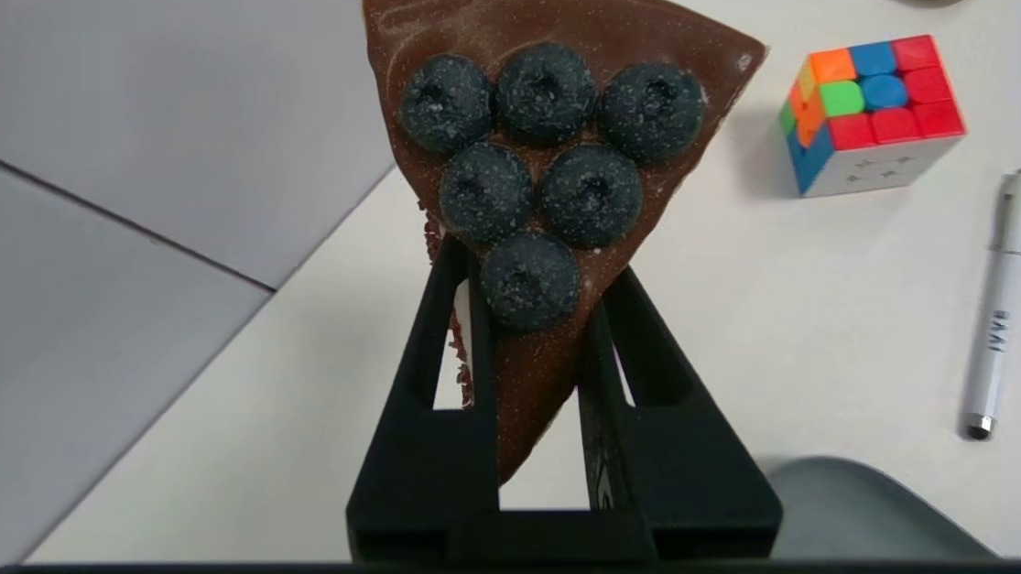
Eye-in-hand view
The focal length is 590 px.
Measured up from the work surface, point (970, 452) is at 0 mm.
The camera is 332 mm above the work surface.
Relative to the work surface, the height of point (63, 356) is 99 mm.
